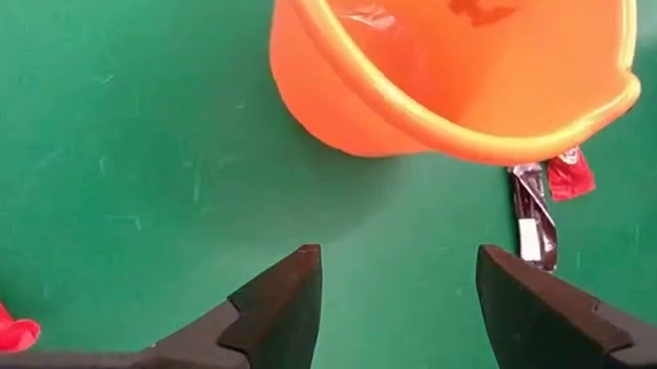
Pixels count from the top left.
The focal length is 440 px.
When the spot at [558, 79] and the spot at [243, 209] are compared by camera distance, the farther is the spot at [243, 209].
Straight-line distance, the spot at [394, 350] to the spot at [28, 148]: nine inches.
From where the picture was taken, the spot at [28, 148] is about nine inches away.
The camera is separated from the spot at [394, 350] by ten inches.
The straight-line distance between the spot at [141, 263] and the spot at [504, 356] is eight inches.
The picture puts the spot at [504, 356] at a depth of three inches.
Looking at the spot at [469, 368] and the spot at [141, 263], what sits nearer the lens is the spot at [141, 263].
